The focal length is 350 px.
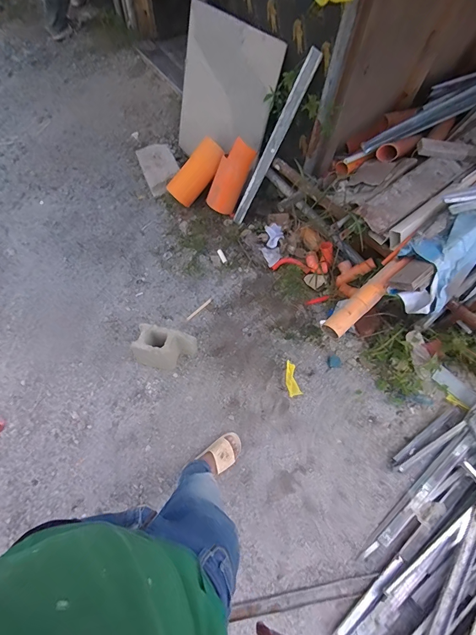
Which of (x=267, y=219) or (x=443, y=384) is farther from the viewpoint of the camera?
(x=267, y=219)

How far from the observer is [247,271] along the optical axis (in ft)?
5.985

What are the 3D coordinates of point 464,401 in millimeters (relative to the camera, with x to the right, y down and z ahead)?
(1015, 376, 1555)

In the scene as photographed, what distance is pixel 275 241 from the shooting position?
6.143 feet

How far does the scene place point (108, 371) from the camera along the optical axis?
1.581 meters

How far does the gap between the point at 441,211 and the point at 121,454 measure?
1725mm

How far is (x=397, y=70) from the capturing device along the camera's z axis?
153.7 centimetres

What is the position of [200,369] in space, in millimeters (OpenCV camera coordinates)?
(-173, 244, 1613)

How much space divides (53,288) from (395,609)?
1.979 meters

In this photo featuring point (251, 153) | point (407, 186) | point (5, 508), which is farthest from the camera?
point (251, 153)

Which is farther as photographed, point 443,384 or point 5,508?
point 443,384

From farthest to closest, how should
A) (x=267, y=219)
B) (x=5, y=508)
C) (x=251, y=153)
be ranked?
1. (x=267, y=219)
2. (x=251, y=153)
3. (x=5, y=508)

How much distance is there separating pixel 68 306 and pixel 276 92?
1.388 metres

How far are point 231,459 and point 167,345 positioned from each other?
1.745ft

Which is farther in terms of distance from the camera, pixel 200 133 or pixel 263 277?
pixel 200 133

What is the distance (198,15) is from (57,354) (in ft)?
5.574

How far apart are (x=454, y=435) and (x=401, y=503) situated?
0.376 meters

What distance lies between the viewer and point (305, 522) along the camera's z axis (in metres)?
1.361

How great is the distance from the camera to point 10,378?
154.5 centimetres

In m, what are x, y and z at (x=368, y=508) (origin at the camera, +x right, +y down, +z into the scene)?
(0.522, 0.762, 1.380)

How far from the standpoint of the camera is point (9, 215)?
1957 mm

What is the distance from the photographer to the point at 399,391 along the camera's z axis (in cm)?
159.7

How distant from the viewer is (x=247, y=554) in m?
1.302
